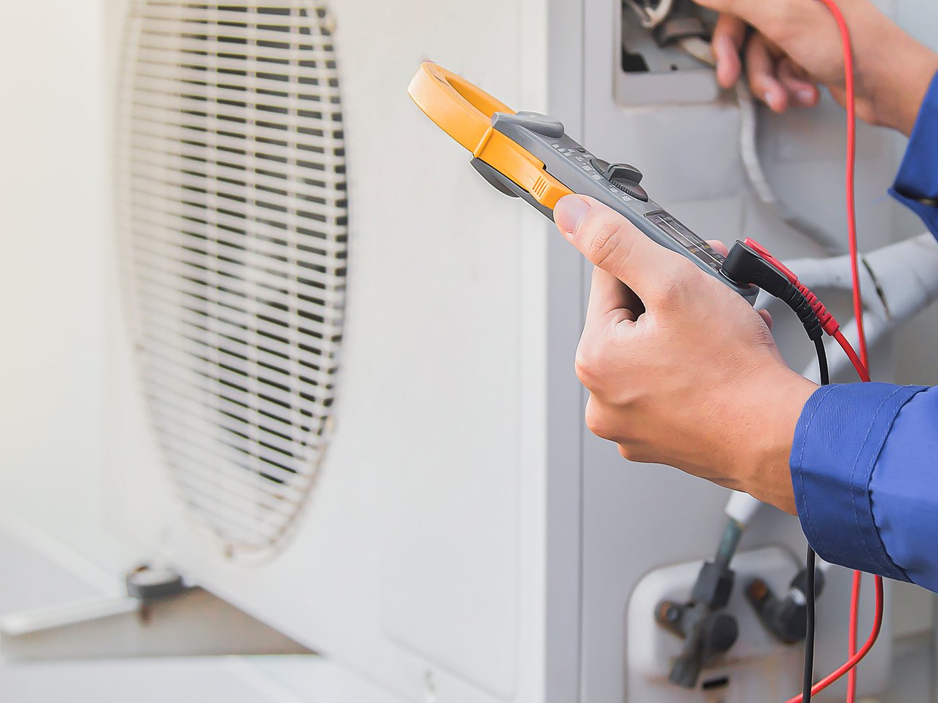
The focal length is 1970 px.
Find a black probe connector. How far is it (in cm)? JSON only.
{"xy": [778, 285], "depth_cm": 92.9}
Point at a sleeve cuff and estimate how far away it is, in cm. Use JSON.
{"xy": [845, 471], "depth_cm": 87.8}
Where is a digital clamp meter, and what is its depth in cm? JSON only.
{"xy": [554, 165], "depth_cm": 96.5}
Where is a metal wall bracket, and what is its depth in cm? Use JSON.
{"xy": [141, 626], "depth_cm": 149.7}
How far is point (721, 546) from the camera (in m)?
1.16
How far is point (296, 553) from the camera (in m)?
1.34
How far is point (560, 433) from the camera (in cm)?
112.7
